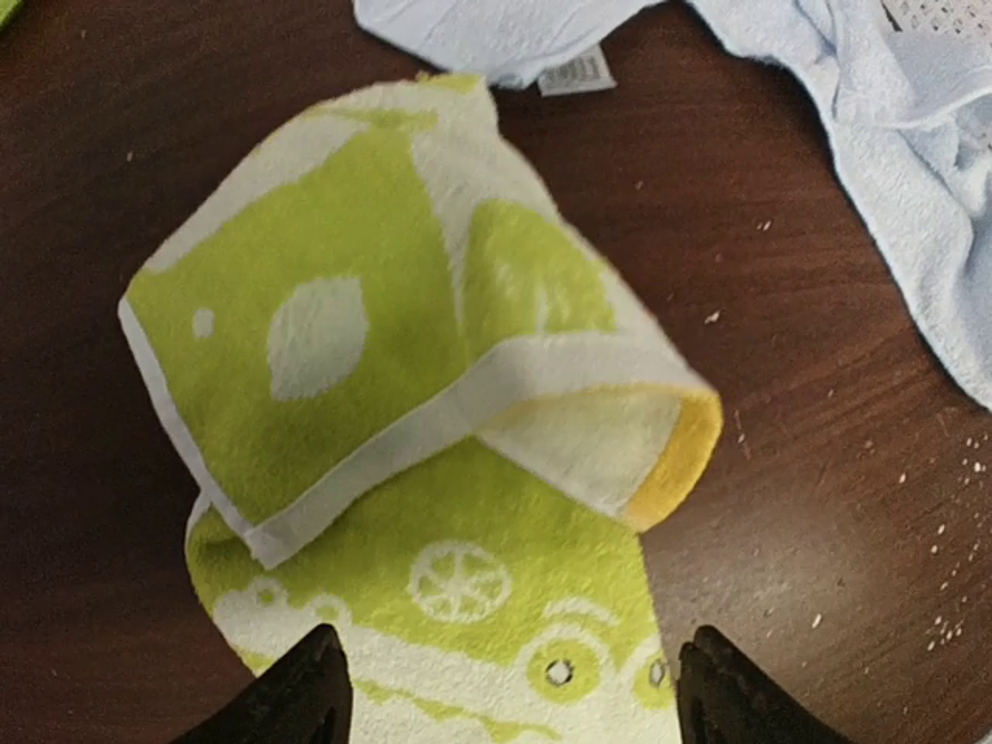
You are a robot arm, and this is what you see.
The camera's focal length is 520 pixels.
Question: Is the light-blue towel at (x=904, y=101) sitting left or right of the fingertips?
Answer: right

Question: How far left/right must the TCP travel to sit in line with the white tag? Report lengths in centimeters. Digits only. Positive means right.
Answer: 2.8

Question: How should the TCP move vertically in its camera image, up or down, to point straight at the light-blue towel?
Answer: up

